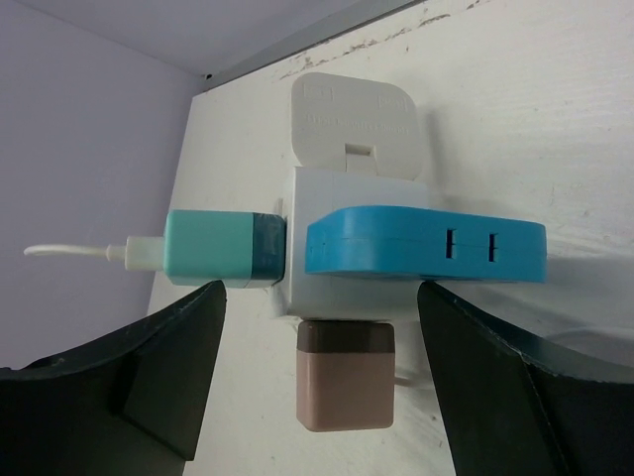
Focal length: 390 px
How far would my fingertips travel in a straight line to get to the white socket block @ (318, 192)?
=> It's 37 mm.
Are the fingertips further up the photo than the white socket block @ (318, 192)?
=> No.
